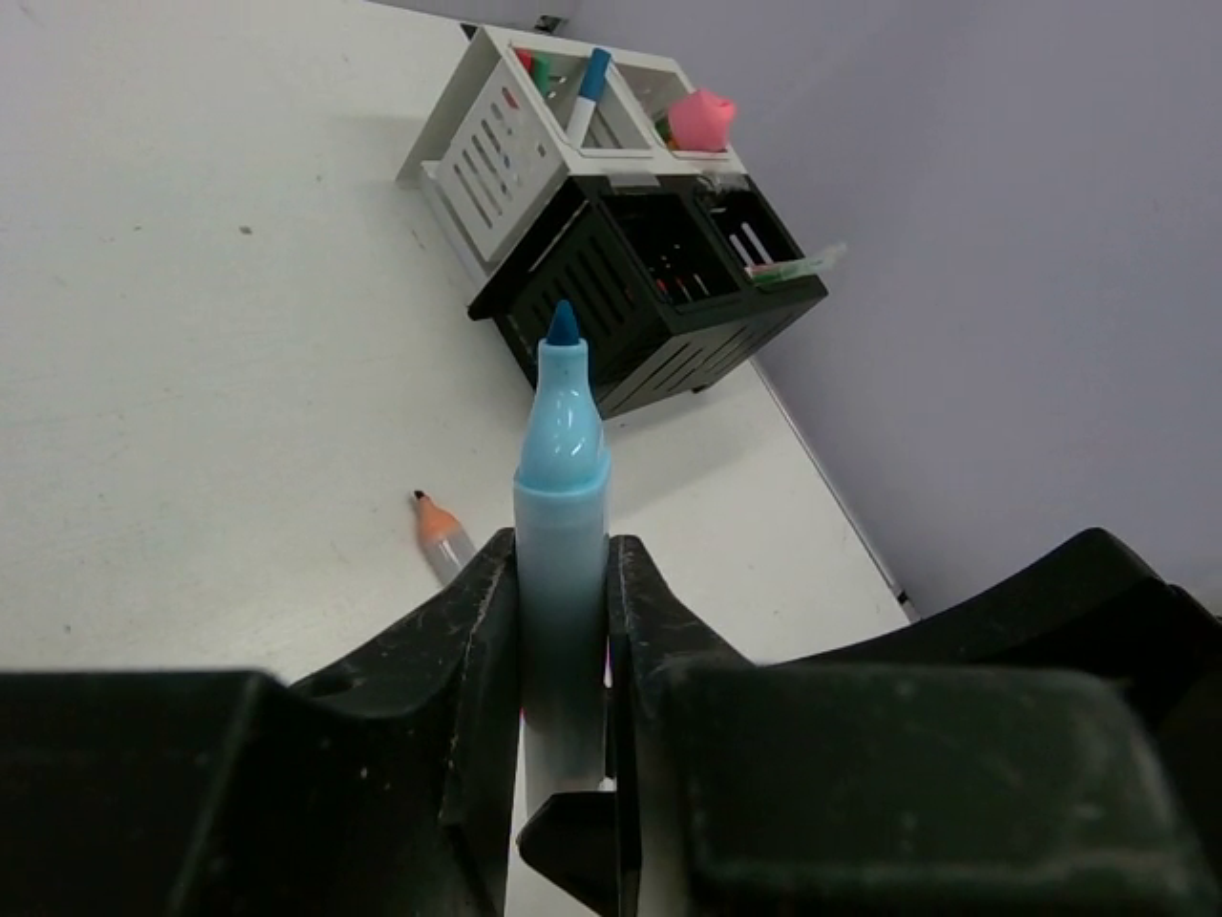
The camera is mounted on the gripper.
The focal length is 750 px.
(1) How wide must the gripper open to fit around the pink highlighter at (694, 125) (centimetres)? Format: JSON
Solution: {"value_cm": 4.4}
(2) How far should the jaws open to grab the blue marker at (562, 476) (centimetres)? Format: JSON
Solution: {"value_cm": 1.5}
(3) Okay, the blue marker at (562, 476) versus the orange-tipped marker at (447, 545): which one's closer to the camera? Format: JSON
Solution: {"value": "blue marker"}
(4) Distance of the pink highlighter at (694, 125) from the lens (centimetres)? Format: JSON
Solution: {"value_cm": 50.2}
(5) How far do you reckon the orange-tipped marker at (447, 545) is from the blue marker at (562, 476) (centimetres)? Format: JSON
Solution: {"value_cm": 29.6}
